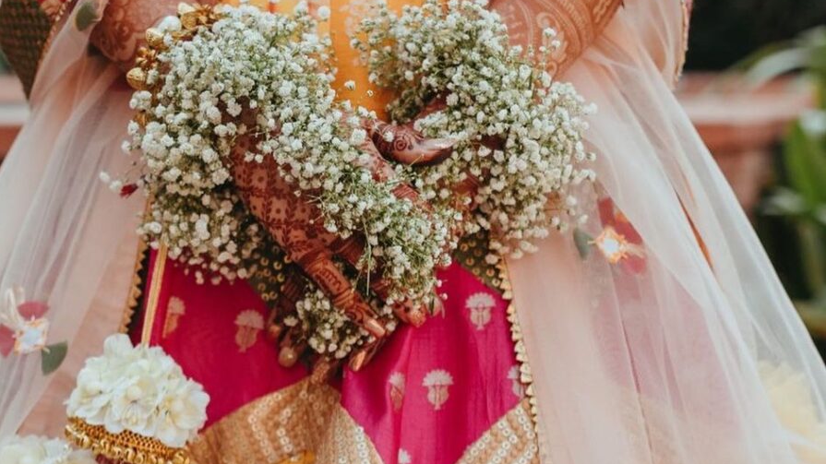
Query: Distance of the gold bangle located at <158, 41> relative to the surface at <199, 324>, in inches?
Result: roughly 7.9in
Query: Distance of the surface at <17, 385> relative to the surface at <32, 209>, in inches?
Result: roughly 5.1in
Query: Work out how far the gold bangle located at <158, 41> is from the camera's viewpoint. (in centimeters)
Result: It's about 140.6cm away.
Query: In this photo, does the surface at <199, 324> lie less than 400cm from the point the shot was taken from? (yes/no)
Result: Yes
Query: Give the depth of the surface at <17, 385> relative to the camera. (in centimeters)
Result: That's 152.2cm.
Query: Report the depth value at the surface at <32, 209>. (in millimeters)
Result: Maybe 1528mm.
